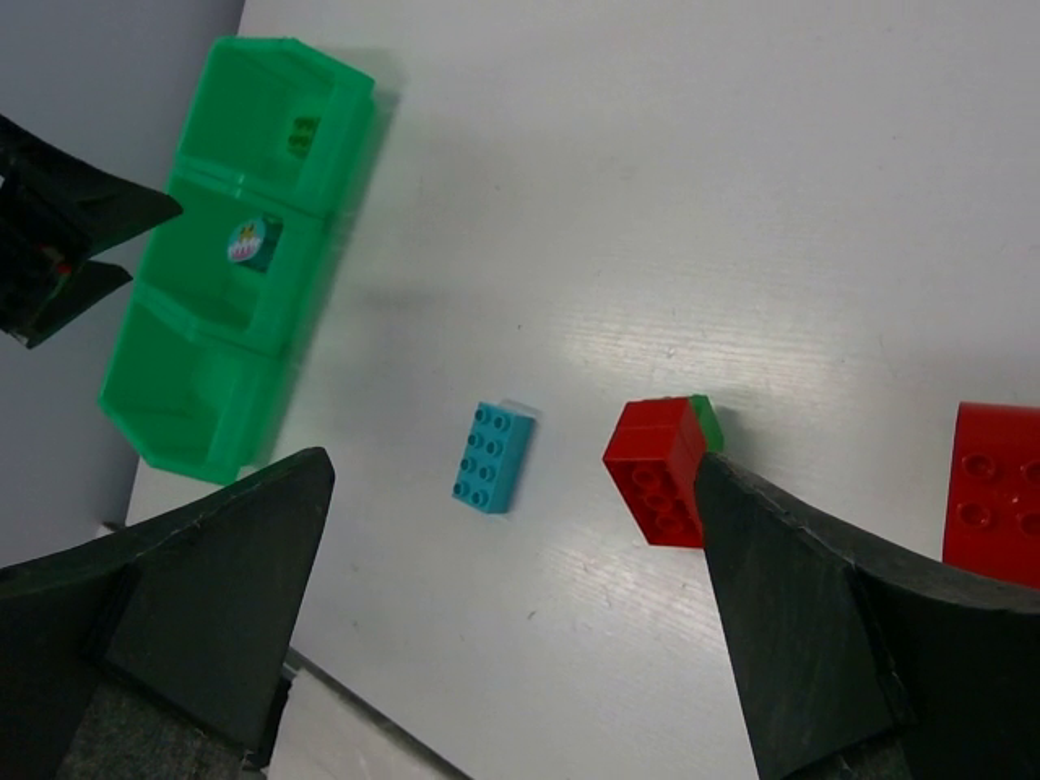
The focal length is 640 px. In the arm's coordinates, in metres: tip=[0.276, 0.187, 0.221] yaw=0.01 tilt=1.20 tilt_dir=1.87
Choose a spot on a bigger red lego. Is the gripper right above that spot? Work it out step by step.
Bigger red lego: at (992, 540)
Spot straight below the gripper: (780, 502)
Gap right in the picture ≈ 0.085 m
Gap up in the picture ≈ -0.018 m
Picture right, in the arm's axes = (cos(yaw), sin(yaw)) = (cos(0.01), sin(0.01)) = (1.000, 0.010)
Picture up, in the arm's axes = (-sin(yaw), cos(yaw)) = (-0.010, 1.000)
Move = gap right · picture right + gap up · picture up = 0.085 · (1.000, 0.010) + (-0.018) · (-0.010, 1.000) = (0.085, -0.017) m
New position = tip + move = (0.276, 0.187) + (0.085, -0.017) = (0.361, 0.170) m
Distance to move = √(0.085² + (-0.017)²) = 0.087 m
Lined up (within 0.02 m)? 0.087 ≥ 0.02, so no
